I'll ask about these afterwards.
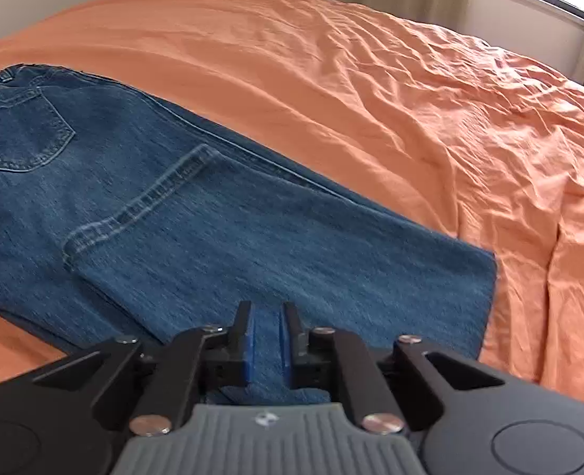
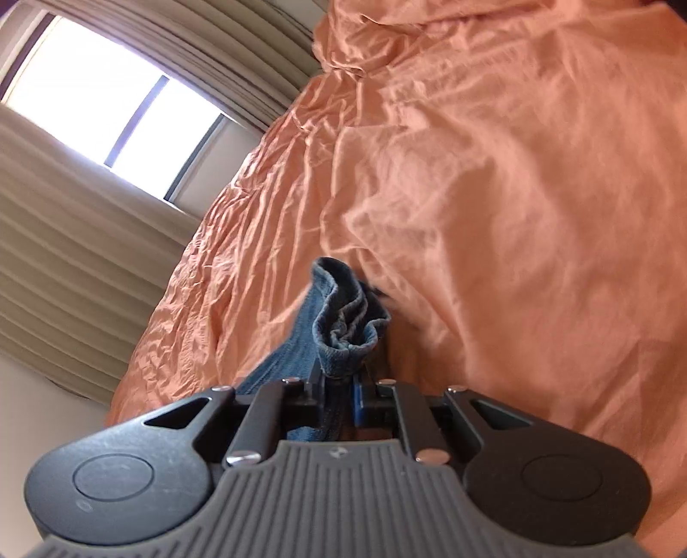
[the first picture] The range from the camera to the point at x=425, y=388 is 7.0cm.
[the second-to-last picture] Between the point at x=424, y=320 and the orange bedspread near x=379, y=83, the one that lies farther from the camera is the orange bedspread near x=379, y=83.
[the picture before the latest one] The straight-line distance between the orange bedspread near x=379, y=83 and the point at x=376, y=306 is 40.2cm.
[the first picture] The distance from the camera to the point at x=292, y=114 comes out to 44.1cm.
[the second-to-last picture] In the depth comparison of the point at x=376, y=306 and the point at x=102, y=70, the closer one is the point at x=376, y=306.
